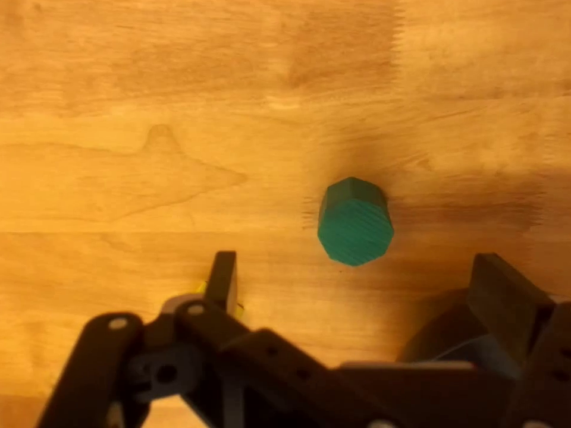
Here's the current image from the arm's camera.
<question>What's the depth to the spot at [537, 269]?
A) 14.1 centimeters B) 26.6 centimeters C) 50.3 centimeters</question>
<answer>B)</answer>
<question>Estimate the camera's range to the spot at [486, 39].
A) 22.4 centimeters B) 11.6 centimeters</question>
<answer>A)</answer>
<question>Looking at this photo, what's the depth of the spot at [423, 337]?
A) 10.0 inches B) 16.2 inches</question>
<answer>A)</answer>
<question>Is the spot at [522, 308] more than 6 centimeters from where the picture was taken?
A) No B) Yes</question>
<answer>B)</answer>
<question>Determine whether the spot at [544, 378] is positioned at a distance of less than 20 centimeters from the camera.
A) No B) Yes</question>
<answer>B)</answer>
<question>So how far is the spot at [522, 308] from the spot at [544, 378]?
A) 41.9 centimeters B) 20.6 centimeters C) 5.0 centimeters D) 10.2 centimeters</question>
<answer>C)</answer>
